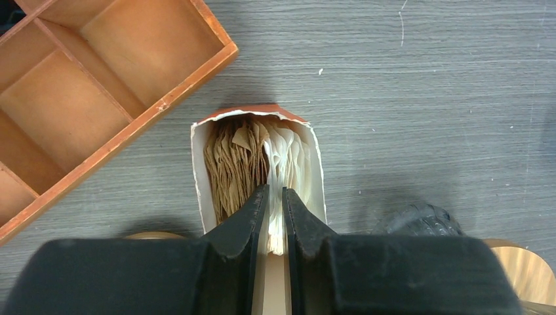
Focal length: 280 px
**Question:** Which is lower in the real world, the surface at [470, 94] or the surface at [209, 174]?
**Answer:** the surface at [470, 94]

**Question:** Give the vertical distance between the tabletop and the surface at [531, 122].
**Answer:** 0.0 centimeters

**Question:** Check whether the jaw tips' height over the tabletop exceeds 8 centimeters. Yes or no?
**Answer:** yes

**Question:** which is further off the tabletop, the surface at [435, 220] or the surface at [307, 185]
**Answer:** the surface at [307, 185]

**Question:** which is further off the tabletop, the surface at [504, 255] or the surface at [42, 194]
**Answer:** the surface at [504, 255]

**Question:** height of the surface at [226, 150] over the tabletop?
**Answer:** 10.1 centimeters

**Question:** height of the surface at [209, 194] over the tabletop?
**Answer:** 10.4 centimeters

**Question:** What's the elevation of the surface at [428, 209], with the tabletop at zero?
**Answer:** 2.5 centimeters

